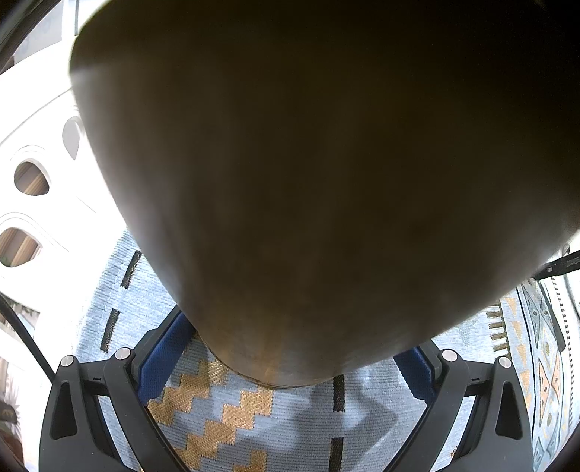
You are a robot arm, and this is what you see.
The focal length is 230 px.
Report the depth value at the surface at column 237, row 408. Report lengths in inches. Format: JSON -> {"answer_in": 3.3}
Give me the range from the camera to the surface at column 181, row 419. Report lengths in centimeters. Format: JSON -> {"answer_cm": 7.2}
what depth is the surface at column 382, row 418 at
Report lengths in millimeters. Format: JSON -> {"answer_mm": 84}
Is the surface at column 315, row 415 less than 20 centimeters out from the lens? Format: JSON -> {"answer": true}
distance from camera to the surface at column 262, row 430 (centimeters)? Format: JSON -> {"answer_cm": 7.7}
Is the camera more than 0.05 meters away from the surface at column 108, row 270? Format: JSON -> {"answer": true}
